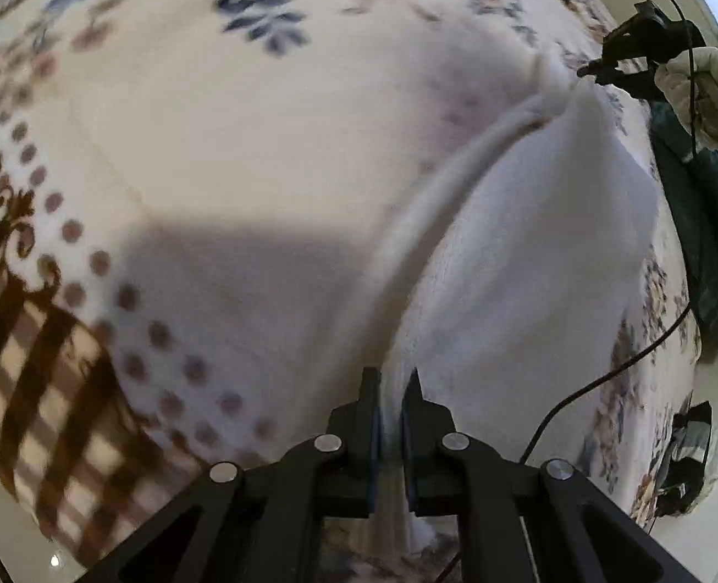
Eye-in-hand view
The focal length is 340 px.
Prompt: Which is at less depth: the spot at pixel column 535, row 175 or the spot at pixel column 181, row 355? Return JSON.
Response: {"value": "spot at pixel column 181, row 355"}

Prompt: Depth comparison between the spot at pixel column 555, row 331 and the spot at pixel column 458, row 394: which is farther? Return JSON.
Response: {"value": "spot at pixel column 555, row 331"}

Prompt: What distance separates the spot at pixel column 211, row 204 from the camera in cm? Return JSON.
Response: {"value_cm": 12.6}

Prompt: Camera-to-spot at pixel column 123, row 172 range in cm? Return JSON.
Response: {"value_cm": 10.8}

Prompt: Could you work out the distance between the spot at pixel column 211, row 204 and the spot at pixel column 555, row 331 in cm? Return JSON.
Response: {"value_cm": 22.3}

